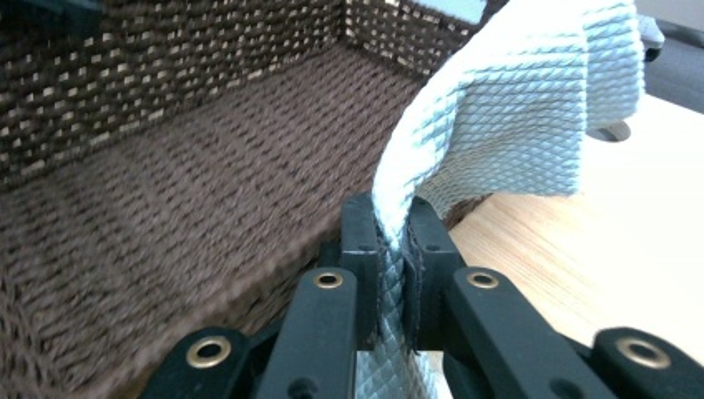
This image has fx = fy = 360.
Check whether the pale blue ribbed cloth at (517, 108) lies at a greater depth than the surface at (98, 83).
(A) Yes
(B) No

(B)

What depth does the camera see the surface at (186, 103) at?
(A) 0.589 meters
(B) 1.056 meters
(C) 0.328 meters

(C)

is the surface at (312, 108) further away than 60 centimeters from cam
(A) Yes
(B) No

(B)

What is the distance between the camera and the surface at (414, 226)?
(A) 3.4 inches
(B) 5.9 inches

(A)

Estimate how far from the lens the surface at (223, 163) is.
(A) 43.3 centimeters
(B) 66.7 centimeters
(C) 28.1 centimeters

(C)

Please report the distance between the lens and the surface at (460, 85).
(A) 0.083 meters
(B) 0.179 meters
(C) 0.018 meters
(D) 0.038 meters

(A)

